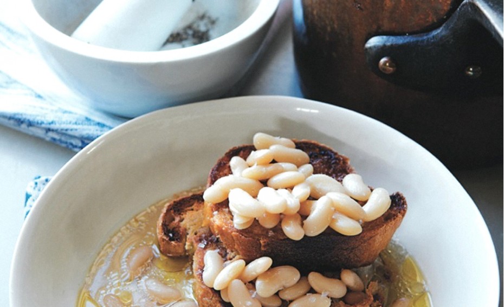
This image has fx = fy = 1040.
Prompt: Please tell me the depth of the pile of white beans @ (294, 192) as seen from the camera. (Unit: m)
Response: ~0.362 m.

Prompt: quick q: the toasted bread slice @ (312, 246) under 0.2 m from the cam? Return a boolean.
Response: False

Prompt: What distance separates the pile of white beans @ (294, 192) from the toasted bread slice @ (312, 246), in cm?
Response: ~2.0 cm.

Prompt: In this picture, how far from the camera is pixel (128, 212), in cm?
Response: ~40.3 cm.

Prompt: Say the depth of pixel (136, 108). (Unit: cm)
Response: ~42.9 cm.

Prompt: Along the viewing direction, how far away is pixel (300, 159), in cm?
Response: ~38.9 cm.

